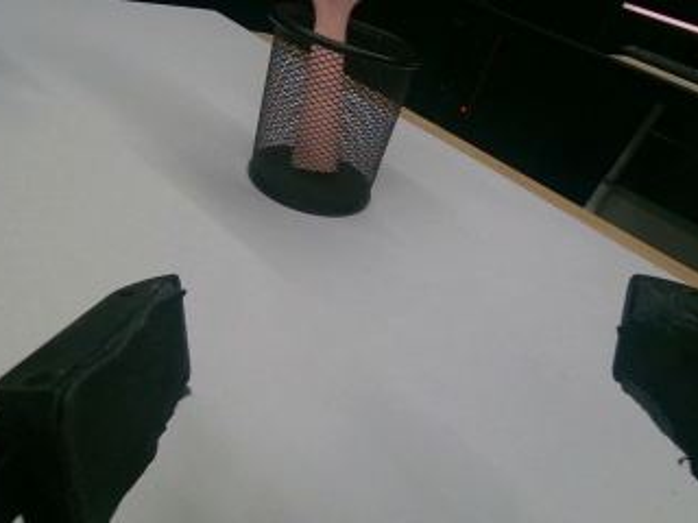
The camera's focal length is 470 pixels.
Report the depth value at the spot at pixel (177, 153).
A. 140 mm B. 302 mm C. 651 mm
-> B
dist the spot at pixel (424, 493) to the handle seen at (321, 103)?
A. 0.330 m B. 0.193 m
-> B
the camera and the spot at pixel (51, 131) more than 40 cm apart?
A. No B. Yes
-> A
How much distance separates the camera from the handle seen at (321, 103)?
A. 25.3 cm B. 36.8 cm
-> A
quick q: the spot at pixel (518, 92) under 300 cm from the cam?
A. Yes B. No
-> A
